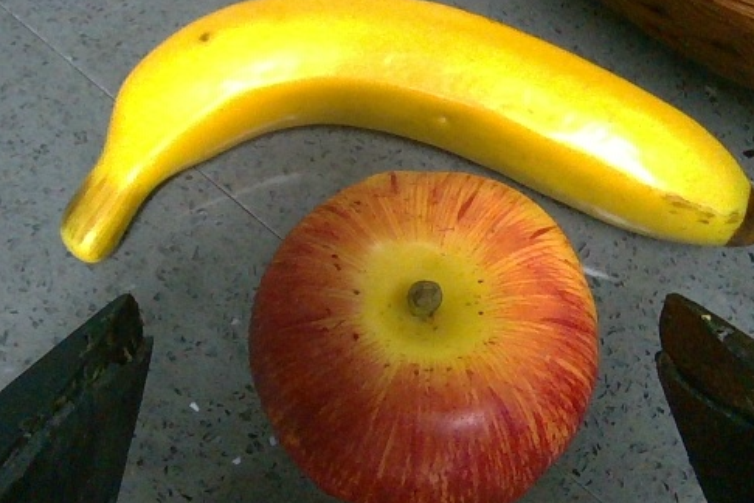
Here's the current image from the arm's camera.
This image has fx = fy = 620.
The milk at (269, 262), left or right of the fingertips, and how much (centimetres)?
not in this picture
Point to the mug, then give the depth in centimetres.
mug not found
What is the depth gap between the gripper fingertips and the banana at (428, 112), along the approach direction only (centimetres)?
8.4 centimetres
